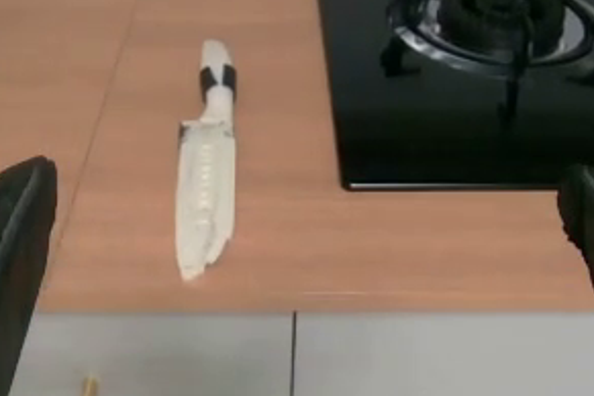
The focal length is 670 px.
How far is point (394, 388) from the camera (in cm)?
49.0
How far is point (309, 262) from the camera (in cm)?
39.8
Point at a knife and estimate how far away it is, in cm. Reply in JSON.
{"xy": [207, 188], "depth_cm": 44.0}
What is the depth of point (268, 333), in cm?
43.6
